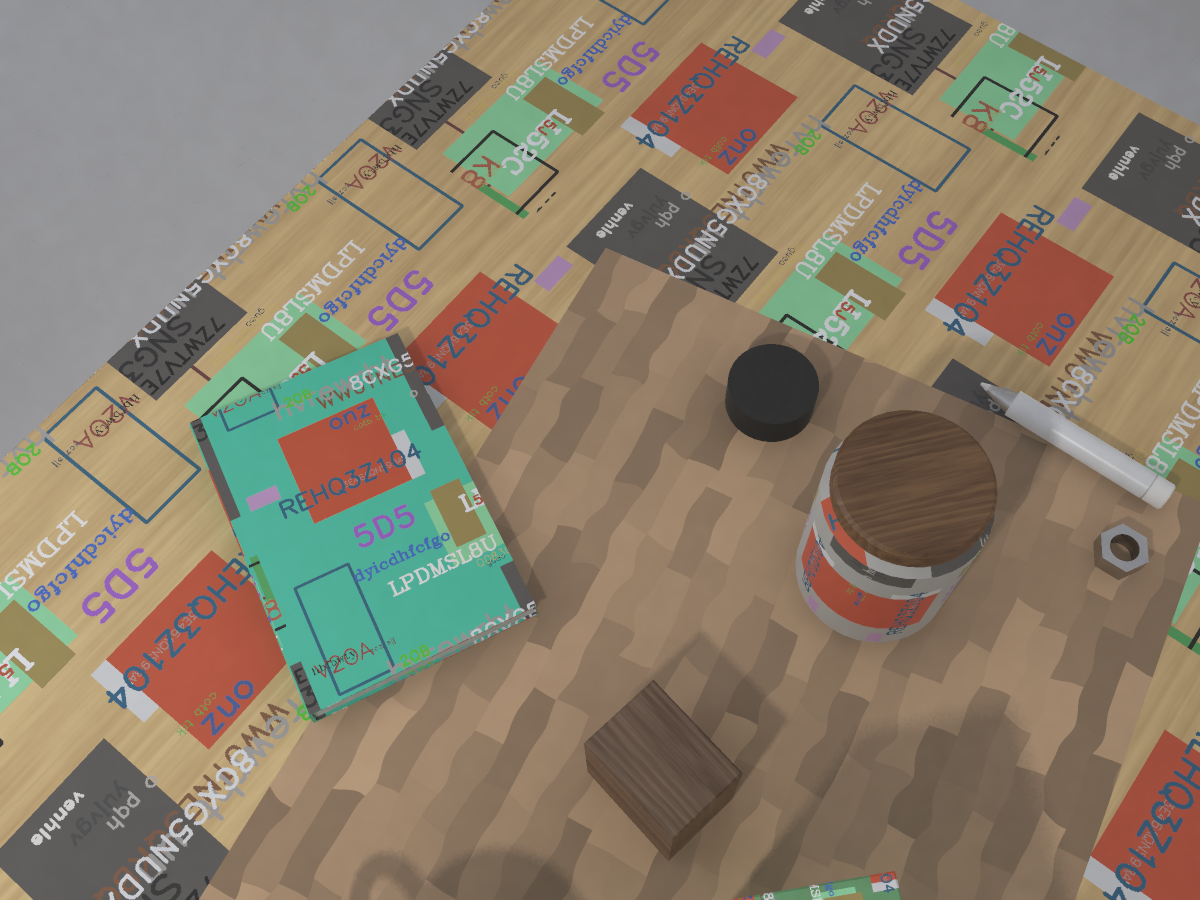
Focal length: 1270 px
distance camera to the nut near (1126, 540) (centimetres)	73
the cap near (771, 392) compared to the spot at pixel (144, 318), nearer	cap near (771, 392)
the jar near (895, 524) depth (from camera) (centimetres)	61
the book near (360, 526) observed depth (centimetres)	74
